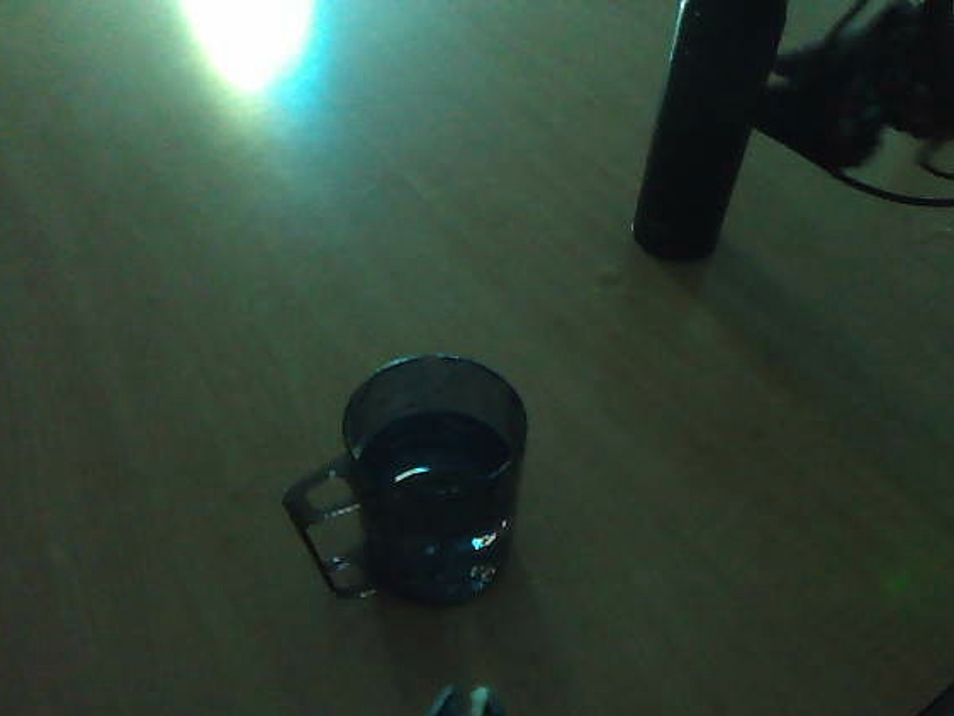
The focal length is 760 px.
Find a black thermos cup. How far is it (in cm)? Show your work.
Location: (696, 136)
Edges: (657, 115), (750, 135)
Size in pixels = √((750 - 657)² + (135 - 115)²) = 95 px
Real size ≈ 6.0 cm
Depth = focal length · real size / size in pixels = 760 · 6.0 / 95 = 48.0 cm
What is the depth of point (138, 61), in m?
0.64
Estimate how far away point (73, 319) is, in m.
0.46
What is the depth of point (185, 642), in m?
0.34
